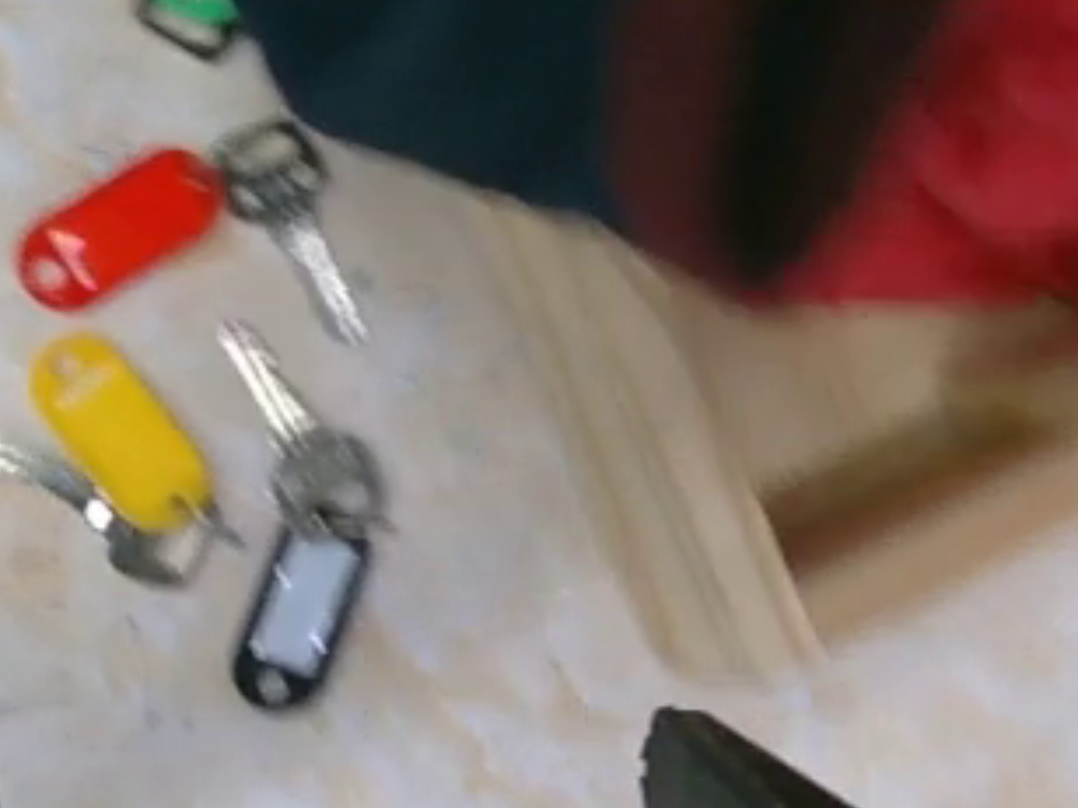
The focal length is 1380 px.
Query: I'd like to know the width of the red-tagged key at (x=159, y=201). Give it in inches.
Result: Looks like 0.8 inches.
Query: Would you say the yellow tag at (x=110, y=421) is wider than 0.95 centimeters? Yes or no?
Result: Yes.
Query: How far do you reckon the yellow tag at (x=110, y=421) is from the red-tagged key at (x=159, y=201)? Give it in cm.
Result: The distance is about 5.0 centimeters.
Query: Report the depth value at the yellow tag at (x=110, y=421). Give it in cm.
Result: Maybe 29.9 centimeters.
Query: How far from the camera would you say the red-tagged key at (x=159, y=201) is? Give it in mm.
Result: Maybe 301 millimeters.
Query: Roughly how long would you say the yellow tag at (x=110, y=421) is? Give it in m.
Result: 0.049 meters end to end.
